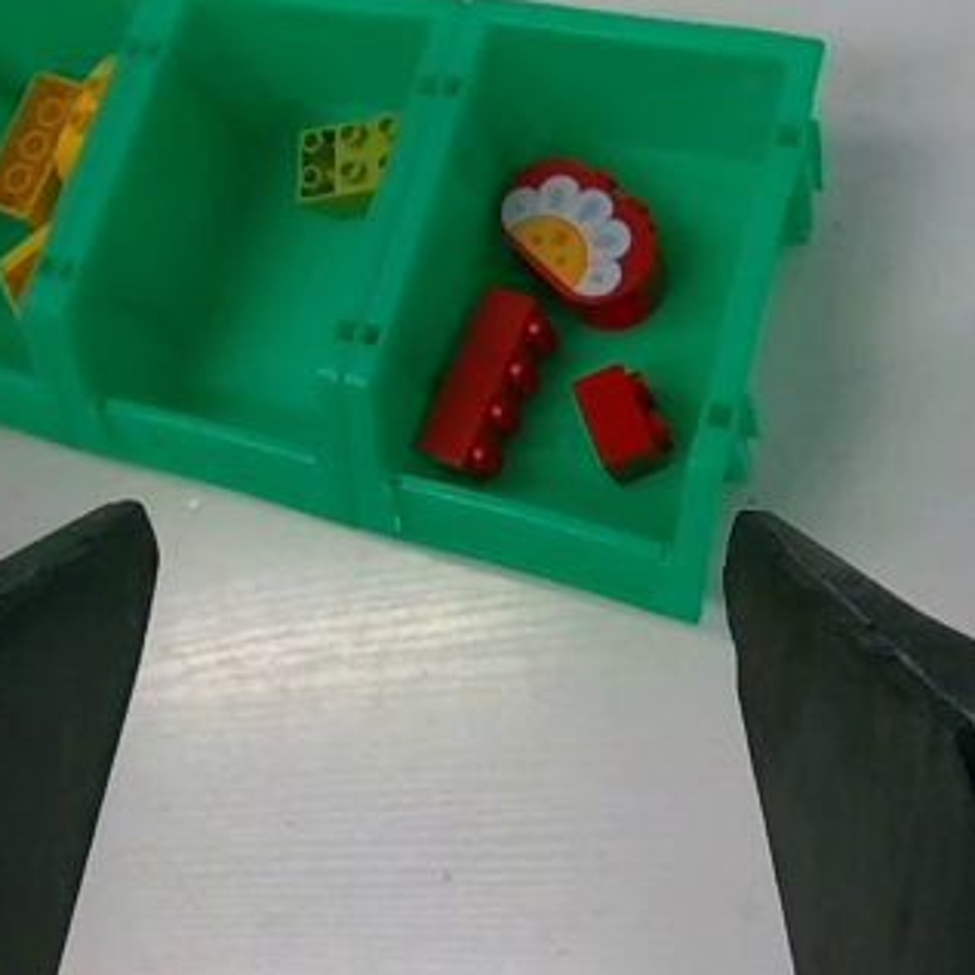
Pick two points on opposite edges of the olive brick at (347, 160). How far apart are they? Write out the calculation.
Actual span ≈ 3.6 cm
Opposite edges: (347, 121), (347, 210)
Span in the image = 210 - 121 = 89 px
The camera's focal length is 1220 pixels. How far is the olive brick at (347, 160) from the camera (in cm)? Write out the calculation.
Depth = focal length · actual span / span in the image = 1220 · 3.6 / 89 = 49.3 cm
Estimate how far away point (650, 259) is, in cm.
40.8
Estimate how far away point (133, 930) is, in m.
0.431
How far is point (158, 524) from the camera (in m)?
0.473
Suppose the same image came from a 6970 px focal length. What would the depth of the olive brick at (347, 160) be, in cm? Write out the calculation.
Depth = focal length · actual span / span in the image = 6970 · 3.6 / 89 = 281.9 cm
